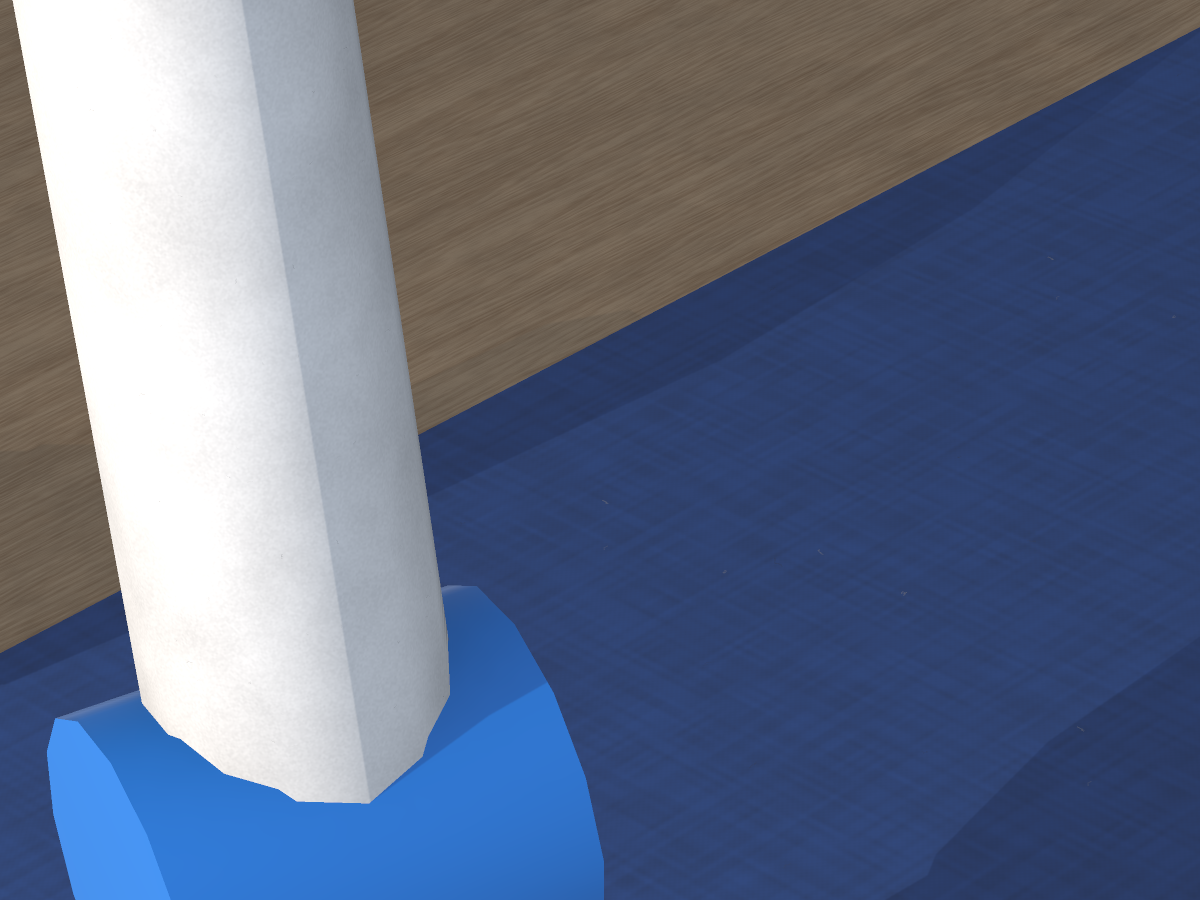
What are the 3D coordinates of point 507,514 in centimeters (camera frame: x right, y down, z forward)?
(-2.7, 1.9, 145.2)

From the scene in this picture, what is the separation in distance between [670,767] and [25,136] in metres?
1.899

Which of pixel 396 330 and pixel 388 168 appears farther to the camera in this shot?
pixel 388 168

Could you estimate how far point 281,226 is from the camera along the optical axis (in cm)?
97.9

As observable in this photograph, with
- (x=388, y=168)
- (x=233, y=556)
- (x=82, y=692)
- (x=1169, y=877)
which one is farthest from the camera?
(x=388, y=168)

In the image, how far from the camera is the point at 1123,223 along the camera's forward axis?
1573mm

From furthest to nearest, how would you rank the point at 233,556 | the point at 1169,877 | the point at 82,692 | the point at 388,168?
the point at 388,168, the point at 82,692, the point at 1169,877, the point at 233,556

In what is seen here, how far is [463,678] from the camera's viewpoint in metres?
1.059

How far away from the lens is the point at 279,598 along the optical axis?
1015 millimetres

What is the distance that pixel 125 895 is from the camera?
1.061 metres

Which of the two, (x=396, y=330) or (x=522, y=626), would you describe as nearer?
(x=396, y=330)

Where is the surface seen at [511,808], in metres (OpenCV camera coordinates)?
(-0.019, 0.077, 1.050)

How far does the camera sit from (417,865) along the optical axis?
41.10 inches

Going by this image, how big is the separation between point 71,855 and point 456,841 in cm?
10.1

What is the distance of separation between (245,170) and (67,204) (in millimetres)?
41

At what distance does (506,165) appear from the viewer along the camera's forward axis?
3.059m

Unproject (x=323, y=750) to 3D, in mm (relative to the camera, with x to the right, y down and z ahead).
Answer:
(-58, 63, 1033)

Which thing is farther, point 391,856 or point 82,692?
point 82,692

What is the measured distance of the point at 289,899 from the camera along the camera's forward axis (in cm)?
103.3

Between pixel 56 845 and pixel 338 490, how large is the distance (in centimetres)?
34.2

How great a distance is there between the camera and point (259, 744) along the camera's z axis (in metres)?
1.032

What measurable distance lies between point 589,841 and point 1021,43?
2.123 meters

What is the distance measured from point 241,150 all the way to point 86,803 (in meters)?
0.173
